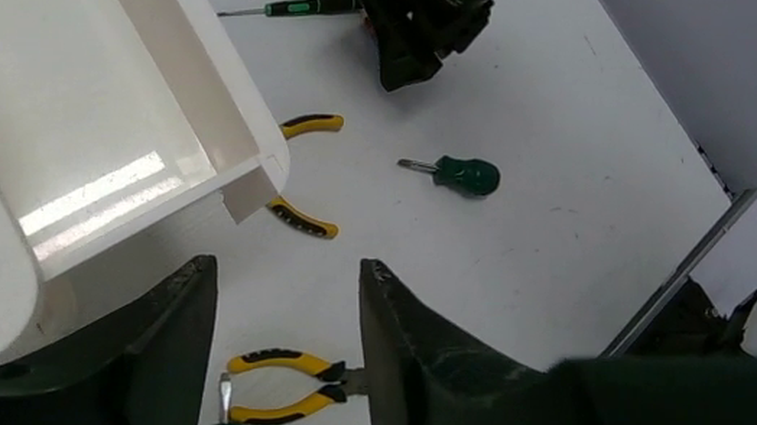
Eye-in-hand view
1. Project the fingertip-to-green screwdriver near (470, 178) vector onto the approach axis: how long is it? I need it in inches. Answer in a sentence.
The axial distance from the jaws to the green screwdriver near (470, 178) is 10.7 inches.
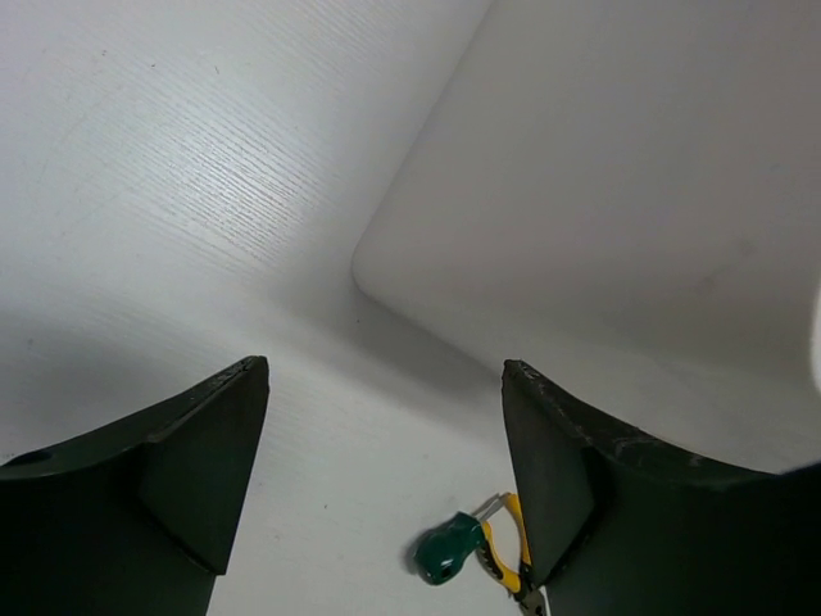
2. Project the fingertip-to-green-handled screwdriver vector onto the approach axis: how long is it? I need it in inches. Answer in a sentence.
The axial distance from the jaws to the green-handled screwdriver is 1.0 inches.
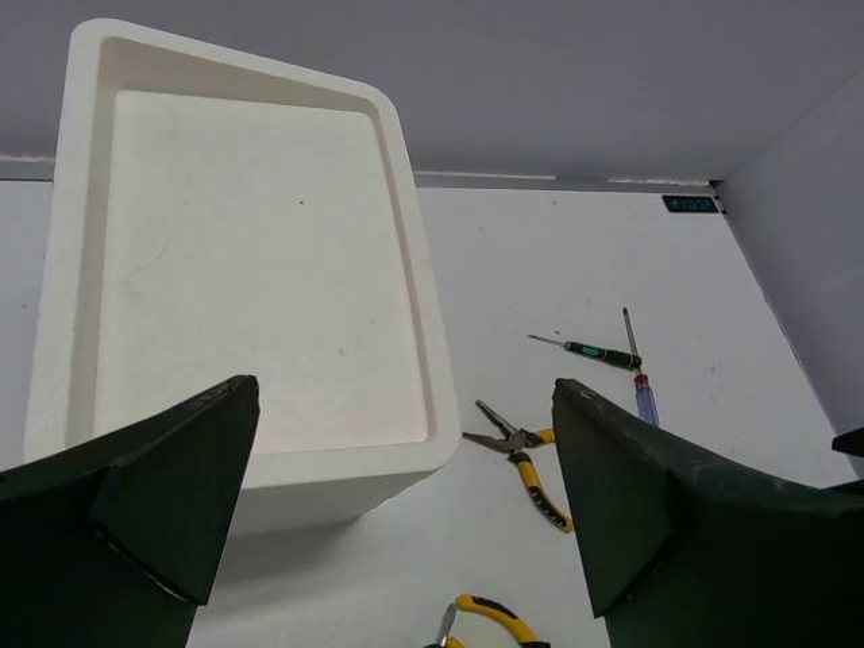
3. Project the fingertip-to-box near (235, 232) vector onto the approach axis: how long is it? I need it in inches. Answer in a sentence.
The axial distance from the jaws to the box is 6.1 inches.
